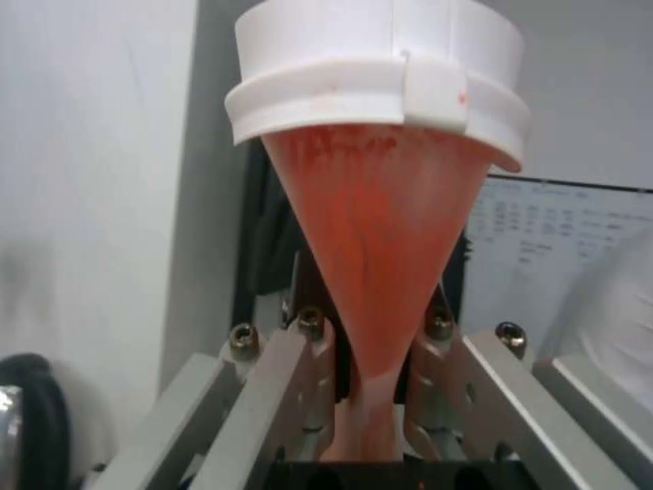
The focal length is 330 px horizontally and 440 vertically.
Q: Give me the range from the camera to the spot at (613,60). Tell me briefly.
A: It's roughly 221 cm from the lens.
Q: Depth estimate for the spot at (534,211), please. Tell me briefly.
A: The spot at (534,211) sits about 209 cm away.
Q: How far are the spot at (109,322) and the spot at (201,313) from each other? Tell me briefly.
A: Roughly 18 cm.
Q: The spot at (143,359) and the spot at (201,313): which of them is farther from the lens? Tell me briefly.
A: The farther one is the spot at (201,313).
